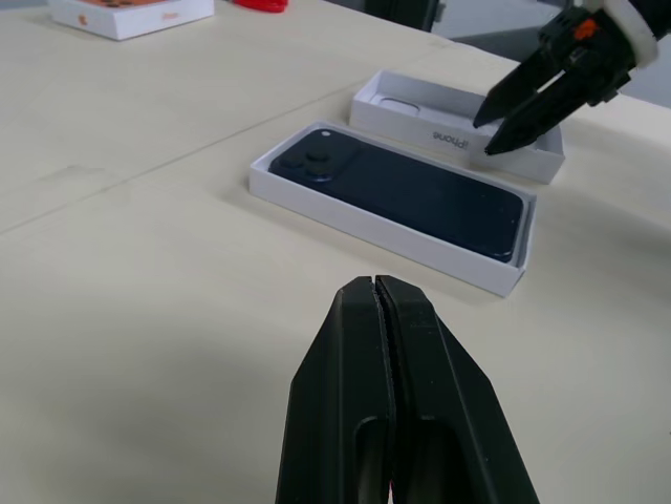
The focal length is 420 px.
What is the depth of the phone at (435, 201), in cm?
26.7
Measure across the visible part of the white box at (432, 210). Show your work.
Actual span ≈ 17.3 cm
Endpoints: (275, 147), (529, 249)
Apparent span = √((529 − 275)² + (249 − 147)²) = 274 px
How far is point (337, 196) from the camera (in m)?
0.250
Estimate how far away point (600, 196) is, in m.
0.345
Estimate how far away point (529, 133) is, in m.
0.309
